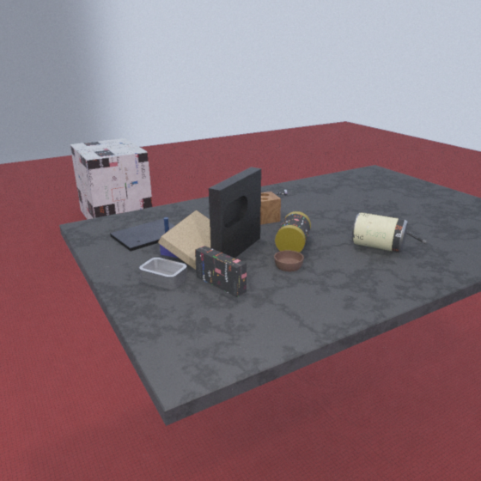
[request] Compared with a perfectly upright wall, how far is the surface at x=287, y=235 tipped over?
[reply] 0°
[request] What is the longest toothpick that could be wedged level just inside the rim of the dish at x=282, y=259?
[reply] 2.3 inches
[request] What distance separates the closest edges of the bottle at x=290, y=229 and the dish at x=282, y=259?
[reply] 0.8 inches
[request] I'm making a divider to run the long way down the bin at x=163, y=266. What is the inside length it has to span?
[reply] 2.9 inches
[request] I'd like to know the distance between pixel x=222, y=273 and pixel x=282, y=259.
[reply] 6.9 inches
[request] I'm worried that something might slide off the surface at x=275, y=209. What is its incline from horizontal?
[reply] 90°
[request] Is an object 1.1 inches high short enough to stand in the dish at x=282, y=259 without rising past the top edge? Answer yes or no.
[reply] No
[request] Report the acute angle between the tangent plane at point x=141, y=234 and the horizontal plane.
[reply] 0°
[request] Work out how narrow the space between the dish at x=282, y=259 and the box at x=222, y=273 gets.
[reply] 4.3 inches
